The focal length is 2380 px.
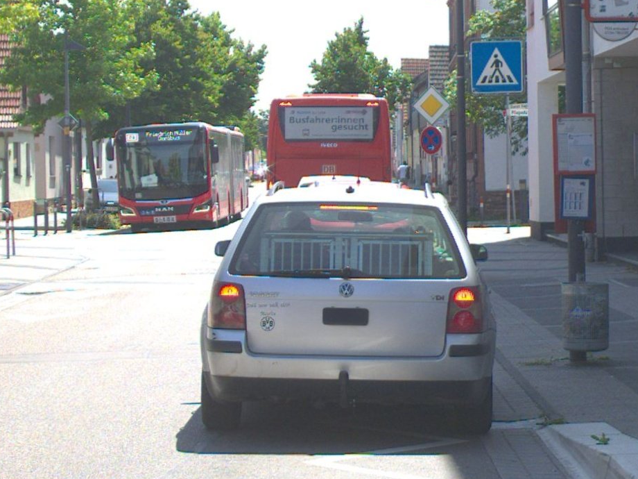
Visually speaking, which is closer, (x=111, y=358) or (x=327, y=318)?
(x=327, y=318)

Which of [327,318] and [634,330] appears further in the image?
[634,330]

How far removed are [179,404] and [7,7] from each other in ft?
67.1

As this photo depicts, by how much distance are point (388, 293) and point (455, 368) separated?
1.79 ft

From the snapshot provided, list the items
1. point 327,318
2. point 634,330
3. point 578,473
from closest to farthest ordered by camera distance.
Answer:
point 578,473 < point 327,318 < point 634,330

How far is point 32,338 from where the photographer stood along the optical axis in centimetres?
2208

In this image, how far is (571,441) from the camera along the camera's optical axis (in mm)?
13818

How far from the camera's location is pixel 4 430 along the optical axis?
14.1m

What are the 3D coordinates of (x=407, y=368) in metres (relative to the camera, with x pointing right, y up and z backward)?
(0.48, -0.70, -13.00)

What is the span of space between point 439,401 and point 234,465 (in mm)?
1399

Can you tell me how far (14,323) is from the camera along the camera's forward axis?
24.6 meters

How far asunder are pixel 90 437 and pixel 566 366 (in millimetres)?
5650

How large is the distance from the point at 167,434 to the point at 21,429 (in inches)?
38.5

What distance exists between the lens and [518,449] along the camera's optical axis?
43.5 ft

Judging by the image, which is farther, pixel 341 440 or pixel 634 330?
pixel 634 330

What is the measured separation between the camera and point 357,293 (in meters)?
13.1

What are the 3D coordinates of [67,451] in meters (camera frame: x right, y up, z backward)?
(-1.37, -1.15, -13.01)

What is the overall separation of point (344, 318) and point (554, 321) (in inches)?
418

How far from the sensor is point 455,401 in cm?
1322

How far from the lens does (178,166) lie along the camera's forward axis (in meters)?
64.6

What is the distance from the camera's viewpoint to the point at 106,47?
7223 cm

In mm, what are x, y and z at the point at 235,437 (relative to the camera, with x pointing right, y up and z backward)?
(-484, -1143, -13844)

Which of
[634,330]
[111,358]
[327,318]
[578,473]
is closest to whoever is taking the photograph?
[578,473]
